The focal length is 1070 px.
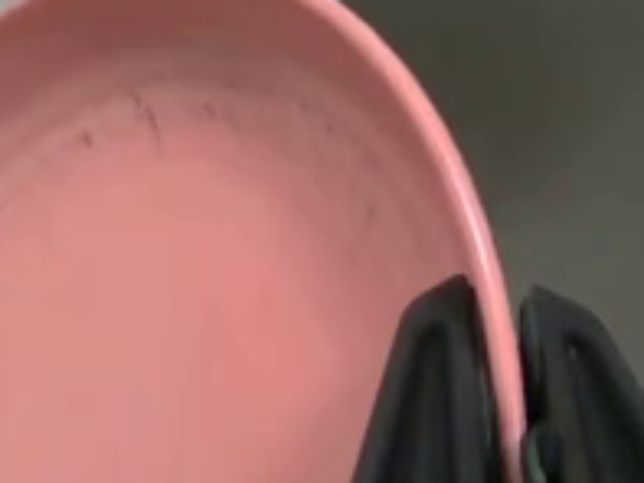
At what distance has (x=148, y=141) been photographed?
16.6cm

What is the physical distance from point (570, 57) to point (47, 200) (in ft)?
1.782

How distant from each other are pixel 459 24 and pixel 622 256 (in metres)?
0.242

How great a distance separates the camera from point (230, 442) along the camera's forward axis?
0.148 meters

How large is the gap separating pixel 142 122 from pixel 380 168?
0.150ft

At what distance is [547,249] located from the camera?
0.522m

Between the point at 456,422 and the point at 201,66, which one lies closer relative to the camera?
the point at 456,422

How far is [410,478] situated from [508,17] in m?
0.651

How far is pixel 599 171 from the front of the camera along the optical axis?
0.575 m

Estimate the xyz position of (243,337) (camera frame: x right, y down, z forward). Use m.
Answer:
(-0.011, 0.014, 0.150)

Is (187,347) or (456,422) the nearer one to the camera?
(456,422)

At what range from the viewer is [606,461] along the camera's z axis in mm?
91

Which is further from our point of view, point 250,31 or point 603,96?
point 603,96

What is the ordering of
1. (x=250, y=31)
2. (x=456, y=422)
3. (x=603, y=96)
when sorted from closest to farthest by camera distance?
(x=456, y=422), (x=250, y=31), (x=603, y=96)

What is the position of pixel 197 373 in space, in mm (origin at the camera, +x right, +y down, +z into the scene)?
(-17, 19, 154)

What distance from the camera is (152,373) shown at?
159 millimetres

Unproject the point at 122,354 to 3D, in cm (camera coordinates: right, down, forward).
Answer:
(-2.9, 1.7, 16.3)

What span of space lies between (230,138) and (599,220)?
41.6 centimetres

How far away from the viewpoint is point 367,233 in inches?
5.42

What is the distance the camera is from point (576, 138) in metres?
0.598

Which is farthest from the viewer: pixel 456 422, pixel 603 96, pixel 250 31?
pixel 603 96

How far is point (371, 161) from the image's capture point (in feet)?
0.454
